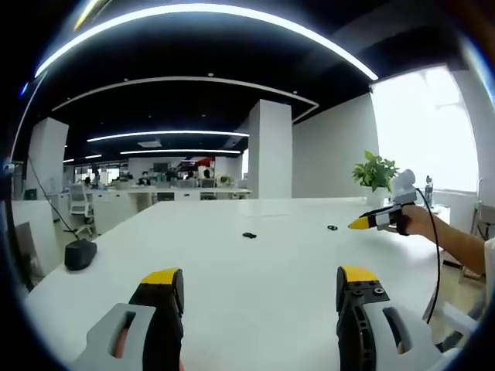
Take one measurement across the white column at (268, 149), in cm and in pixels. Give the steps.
Real size ≈ 87.4 cm
Opposite edges: (249, 149), (291, 149)
Apparent size = 291 − 249 = 42 px
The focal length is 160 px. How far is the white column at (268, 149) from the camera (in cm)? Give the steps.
Depth = focal length × real size / apparent size = 160 × 87.4 / 42 = 333.0 cm
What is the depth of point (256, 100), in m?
3.159
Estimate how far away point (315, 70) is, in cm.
193.7
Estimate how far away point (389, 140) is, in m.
1.757
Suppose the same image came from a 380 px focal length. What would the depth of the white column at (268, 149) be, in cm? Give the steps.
Depth = focal length × real size / apparent size = 380 × 87.4 / 42 = 790.8 cm
